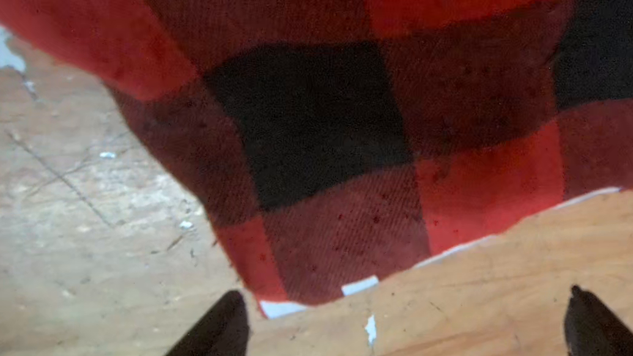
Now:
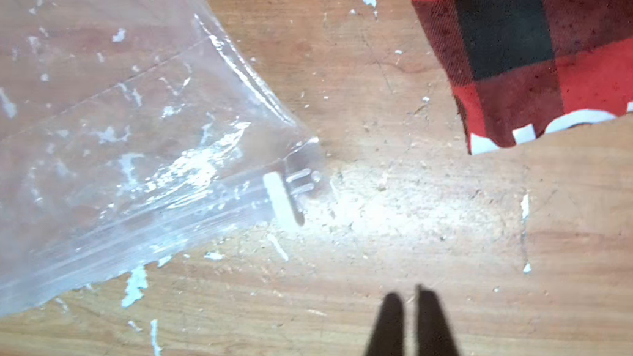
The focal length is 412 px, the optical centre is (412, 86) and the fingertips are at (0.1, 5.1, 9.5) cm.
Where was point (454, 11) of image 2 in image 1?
[208, 104]
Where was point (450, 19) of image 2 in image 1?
[203, 120]
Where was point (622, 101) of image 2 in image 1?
[514, 221]
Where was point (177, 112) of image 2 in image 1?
out of view
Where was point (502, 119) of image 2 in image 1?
[321, 268]
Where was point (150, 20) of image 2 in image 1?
out of view
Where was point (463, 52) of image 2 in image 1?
[239, 169]
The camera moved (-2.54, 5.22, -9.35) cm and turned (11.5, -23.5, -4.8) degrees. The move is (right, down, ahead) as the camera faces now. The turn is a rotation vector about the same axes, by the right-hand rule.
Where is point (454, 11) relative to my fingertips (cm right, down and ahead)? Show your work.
In image 1: (208, 104)
Lens distortion: small
With the camera's turn undone = (208, 104) rotated by (-11.5, 23.5, 4.8) degrees = (385, 174)
Parallax in y = 174 − 11 = 163 px
Pixels from centre = 174 − 86 = 88 px
Depth = (focal length × move down − pixels from centre × move ahead) / parallax = (412 × 5.22 − 88 × (-9.35)) / 163 = (2150.64 − (-822.8)) / 163 = 2973.44 / 163 = 18.2 cm
Right of the camera ≈ 1.8 cm
Down from the camera ≈ -3.1 cm
Offset = (right, down, depth) − fingertips = (1.8, -3.1, 18.2) − (0.1, 5.1, 9.5) = (1.7, -8.2, 8.7) cm
Between the fingers? no
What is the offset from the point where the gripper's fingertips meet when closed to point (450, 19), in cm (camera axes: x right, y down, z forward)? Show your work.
In image 1: (203, 120)
Lens distortion: small
With the camera's turn undone = (203, 120) rotated by (-11.5, 23.5, 4.8) degrees = (379, 188)
Parallax in y = 188 − 19 = 169 px
Pixels from centre = 188 − 86 = 102 px
Depth = (focal length × move down − pixels from centre × move ahead) / parallax = (412 × 5.22 − 102 × (-9.35)) / 169 = (2150.64 − (-953.7)) / 169 = 3104.34 / 169 = 18.4 cm
Right of the camera ≈ 1.7 cm
Down from the camera ≈ -2.8 cm
Offset = (right, down, depth) − fingertips = (1.7, -2.8, 18.4) − (0.1, 5.1, 9.5) = (1.6, -7.9, 8.9) cm
Between the fingers? no
